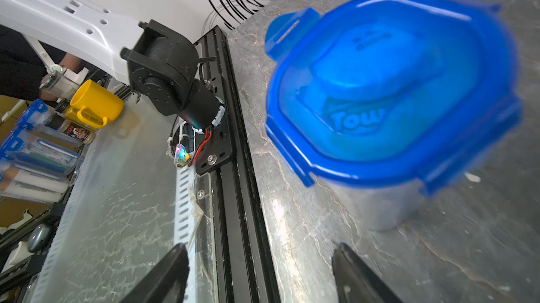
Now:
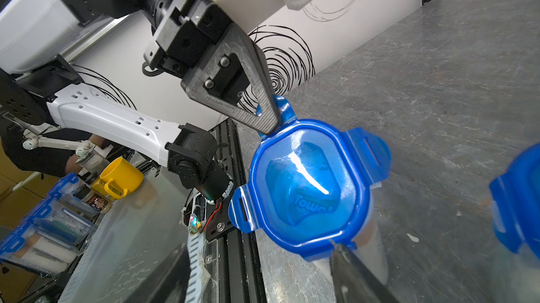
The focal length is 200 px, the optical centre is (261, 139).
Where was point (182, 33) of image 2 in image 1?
moved
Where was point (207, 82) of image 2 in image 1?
moved
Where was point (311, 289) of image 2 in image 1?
[323, 233]
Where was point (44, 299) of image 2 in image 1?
[43, 227]
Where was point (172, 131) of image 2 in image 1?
[130, 31]
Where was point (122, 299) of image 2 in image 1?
[116, 230]
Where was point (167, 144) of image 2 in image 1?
[124, 50]
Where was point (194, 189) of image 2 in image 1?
[177, 116]
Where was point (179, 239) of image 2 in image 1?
[167, 172]
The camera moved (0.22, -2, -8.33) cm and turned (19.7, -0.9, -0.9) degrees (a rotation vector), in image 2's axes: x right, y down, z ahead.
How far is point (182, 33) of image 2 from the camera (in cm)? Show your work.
Same point in image 1: it moved, so can't triangulate
Estimated depth ≈ 14.5 cm
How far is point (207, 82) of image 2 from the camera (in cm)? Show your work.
Same point in image 1: it moved, so can't triangulate
Estimated depth ≈ 15.9 cm
